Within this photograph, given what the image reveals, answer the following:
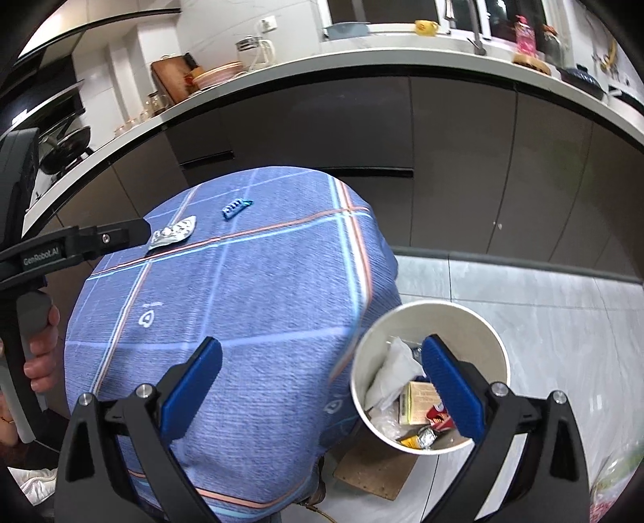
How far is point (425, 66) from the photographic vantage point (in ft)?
1.545

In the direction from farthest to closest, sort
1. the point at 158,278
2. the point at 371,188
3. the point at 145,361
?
the point at 371,188 > the point at 158,278 > the point at 145,361

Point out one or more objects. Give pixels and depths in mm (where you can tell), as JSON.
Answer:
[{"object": "small cardboard box", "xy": [419, 402], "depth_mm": 334}, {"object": "brown board", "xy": [376, 471], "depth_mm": 338}, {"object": "white round trash bin", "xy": [492, 336], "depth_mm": 251}, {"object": "grey tiled floor", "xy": [543, 306]}, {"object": "red wrapper", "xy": [437, 416], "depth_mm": 314}, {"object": "crumpled white paper", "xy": [393, 370], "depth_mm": 337}]

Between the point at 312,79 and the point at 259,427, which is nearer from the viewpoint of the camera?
the point at 259,427

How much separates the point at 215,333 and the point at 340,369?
0.397ft

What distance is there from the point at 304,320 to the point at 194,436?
13.7 cm

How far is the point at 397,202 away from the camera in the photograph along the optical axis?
2.770 feet

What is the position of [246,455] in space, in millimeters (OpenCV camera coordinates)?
(-57, 140, 139)

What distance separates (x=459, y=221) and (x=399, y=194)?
9.90 inches

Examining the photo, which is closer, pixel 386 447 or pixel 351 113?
pixel 386 447

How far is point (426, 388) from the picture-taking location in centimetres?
35.6

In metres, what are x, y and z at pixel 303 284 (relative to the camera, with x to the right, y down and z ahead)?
(-0.019, 0.016, 0.235)

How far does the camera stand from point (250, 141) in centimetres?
81.8

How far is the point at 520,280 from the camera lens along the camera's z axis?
79.9 centimetres

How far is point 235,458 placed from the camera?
0.136 m

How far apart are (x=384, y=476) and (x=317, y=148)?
922 millimetres

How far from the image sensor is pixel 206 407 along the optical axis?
0.158 metres
